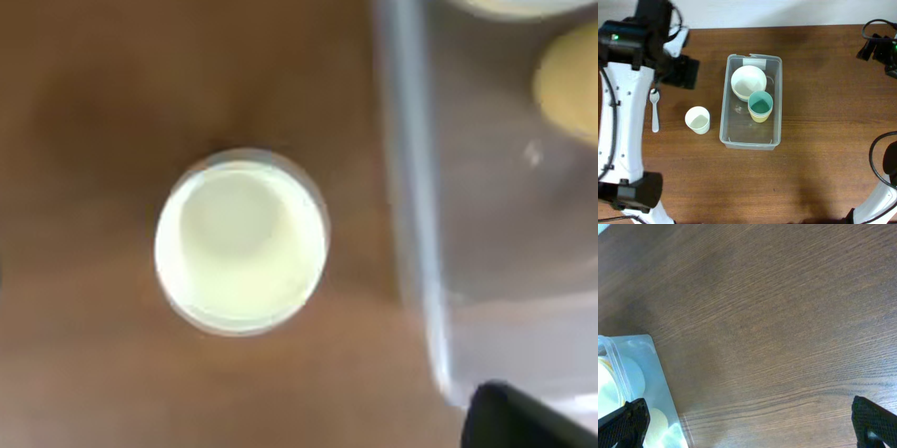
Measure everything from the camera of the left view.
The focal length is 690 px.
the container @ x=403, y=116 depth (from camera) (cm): 39.1
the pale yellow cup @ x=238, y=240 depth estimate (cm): 31.5
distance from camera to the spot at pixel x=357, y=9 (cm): 37.7
